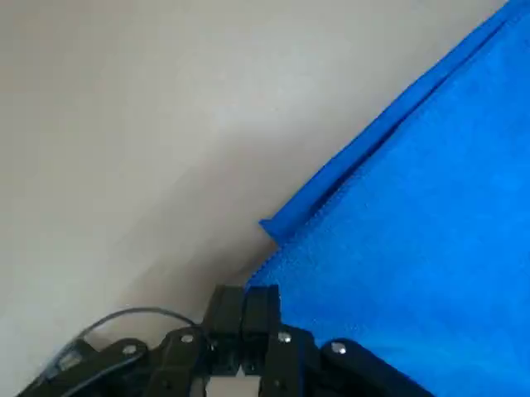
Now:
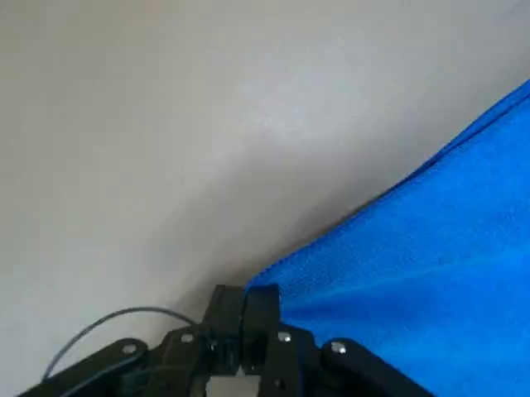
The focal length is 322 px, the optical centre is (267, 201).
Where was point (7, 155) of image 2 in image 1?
out of view
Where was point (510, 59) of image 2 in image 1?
[423, 40]
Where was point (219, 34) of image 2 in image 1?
[151, 20]
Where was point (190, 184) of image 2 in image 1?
[134, 169]
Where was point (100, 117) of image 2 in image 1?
[38, 107]
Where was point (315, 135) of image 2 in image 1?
[250, 117]
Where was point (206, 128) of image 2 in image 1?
[145, 114]
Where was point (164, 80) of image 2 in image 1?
[100, 68]
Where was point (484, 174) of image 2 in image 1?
[402, 147]
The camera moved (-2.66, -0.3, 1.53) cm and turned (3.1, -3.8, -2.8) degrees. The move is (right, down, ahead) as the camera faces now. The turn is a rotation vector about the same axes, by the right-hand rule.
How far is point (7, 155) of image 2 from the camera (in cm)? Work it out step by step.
Same point in image 1: out of view, so can't triangulate
Depth by eye ≈ 23.9 cm
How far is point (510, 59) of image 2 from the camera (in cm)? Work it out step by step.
Same point in image 1: (423, 40)
Lens distortion: small
With the camera's turn undone = (423, 40) rotated by (-3.1, 3.8, 2.8) degrees = (453, 64)
Shift in x = 453 - 510 = -57 px
Pixels from centre = 453 - 267 = 186 px
Depth = (focal length × move right - pixels from centre × move ahead) / shift = (322 × (-2.66) - 186 × 1.53) / (-57) = (-856.52 - 284.58) / (-57) = -1141.1 / (-57) = 20.0 cm
